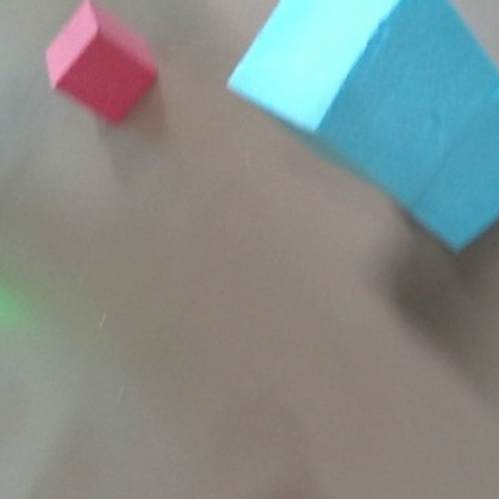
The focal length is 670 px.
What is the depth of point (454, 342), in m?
0.28
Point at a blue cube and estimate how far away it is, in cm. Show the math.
Location: (366, 63)
Edge pixels: (355, 172), (463, 22)
Size in pixels = √((463 - 355)² + (172 - 22)²) = 185 px
Actual size ≈ 6.0 cm
Depth = focal length × actual size / size in pixels = 670 × 6.0 / 185 = 21.7 cm
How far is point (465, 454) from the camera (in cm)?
26.4
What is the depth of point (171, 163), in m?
0.47
